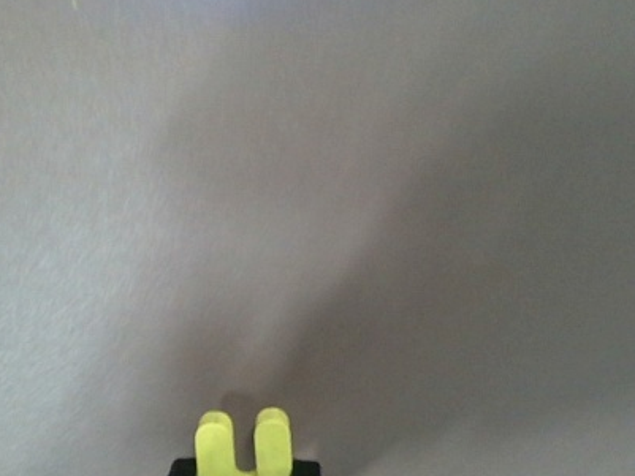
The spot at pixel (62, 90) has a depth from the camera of 15.3 cm.
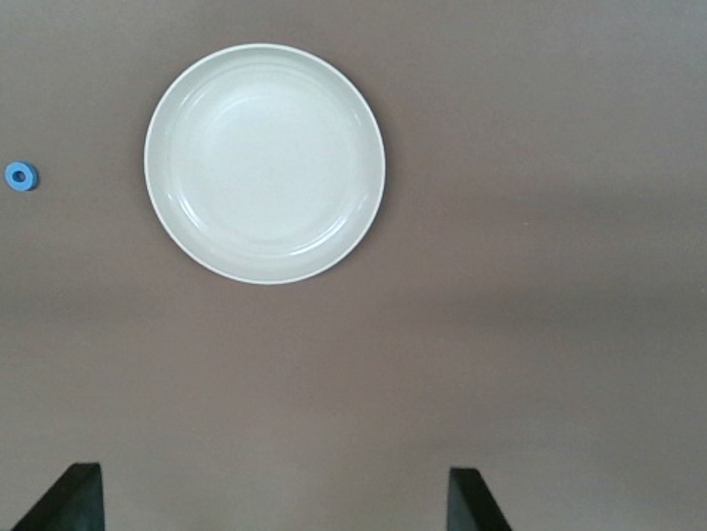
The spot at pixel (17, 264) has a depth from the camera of 52.7 cm.
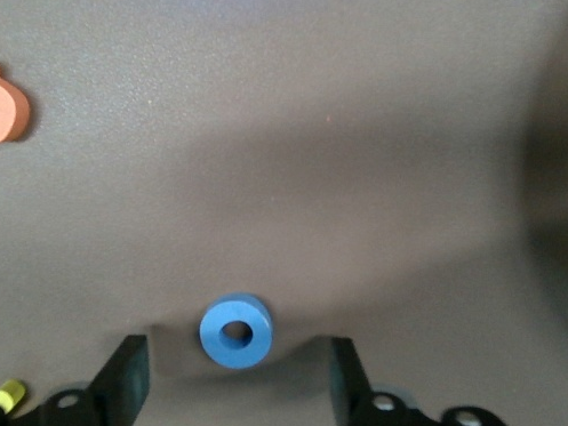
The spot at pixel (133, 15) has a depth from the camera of 13.6 cm.
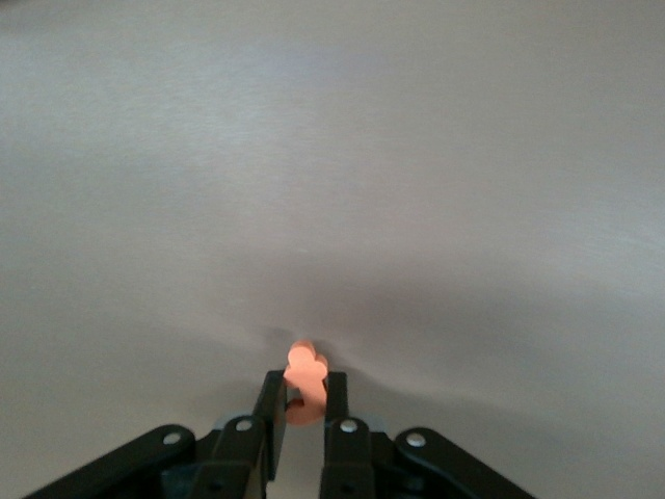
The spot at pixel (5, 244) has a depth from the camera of 17.3 cm.
